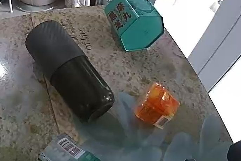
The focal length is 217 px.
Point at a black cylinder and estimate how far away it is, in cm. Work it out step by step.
Pixel: (70, 72)
Edges: (51, 84), (87, 56)
Size in the image = √((87 − 51)² + (84 − 56)²) = 46 px
True size ≈ 7.1 cm
Distance from the camera = focal length × true size ÷ size in the image = 217 × 7.1 ÷ 46 = 33.5 cm
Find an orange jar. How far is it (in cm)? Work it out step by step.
Pixel: (157, 106)
Edges: (147, 123), (169, 91)
Size in the image = √((169 − 147)² + (123 − 91)²) = 39 px
True size ≈ 6.3 cm
Distance from the camera = focal length × true size ÷ size in the image = 217 × 6.3 ÷ 39 = 35.1 cm
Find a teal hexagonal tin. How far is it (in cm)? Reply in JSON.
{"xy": [134, 21], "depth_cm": 37.7}
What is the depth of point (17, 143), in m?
0.320
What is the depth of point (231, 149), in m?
0.107
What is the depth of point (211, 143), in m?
0.365
